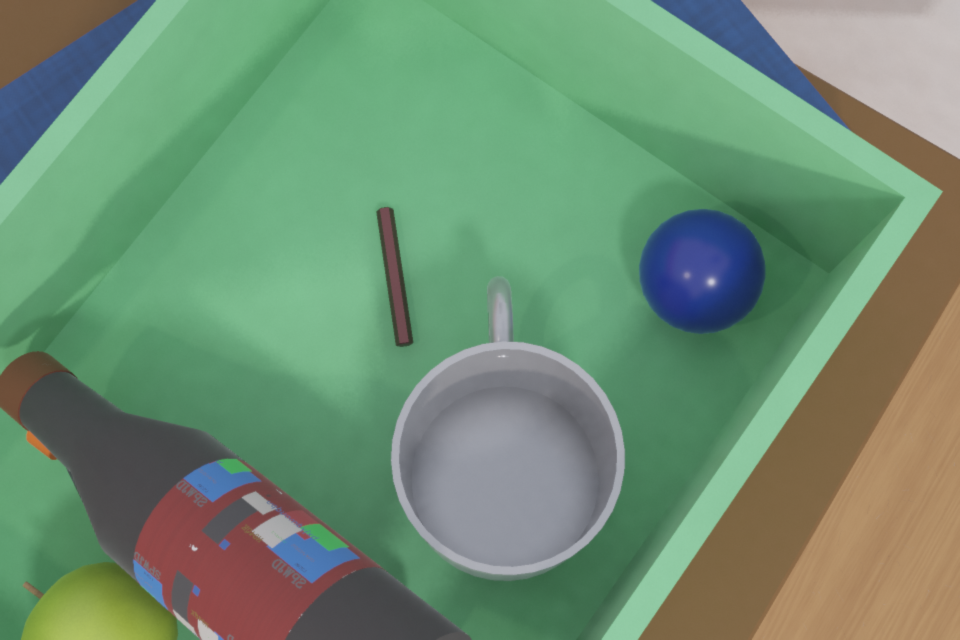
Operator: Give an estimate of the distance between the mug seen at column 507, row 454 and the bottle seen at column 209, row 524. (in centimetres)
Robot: 17.6 centimeters
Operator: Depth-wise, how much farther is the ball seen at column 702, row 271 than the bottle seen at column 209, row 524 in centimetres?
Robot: 10.3 centimeters
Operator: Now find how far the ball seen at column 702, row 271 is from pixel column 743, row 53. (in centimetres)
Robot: 14.5 centimeters
